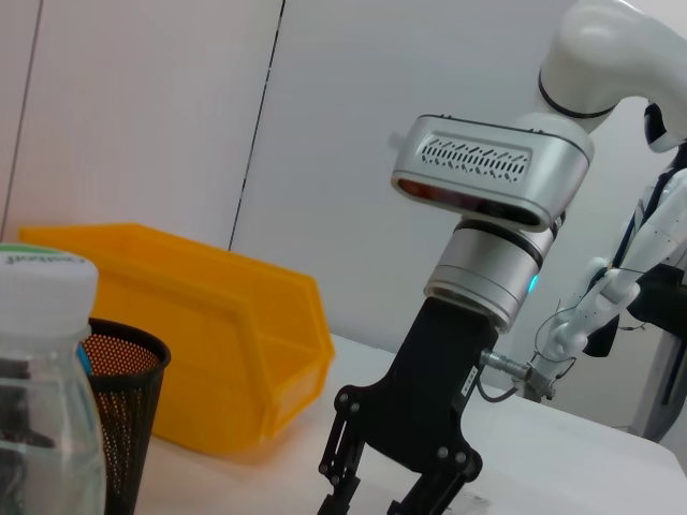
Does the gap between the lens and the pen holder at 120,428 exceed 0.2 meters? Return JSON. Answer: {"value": true}
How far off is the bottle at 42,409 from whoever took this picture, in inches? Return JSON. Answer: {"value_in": 6.6}
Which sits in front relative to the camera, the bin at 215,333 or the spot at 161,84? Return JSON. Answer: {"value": "bin at 215,333"}
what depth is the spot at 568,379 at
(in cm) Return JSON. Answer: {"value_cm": 248.1}
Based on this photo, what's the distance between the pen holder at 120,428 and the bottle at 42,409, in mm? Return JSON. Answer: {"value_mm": 159}
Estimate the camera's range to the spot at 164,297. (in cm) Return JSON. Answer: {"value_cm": 43.6}
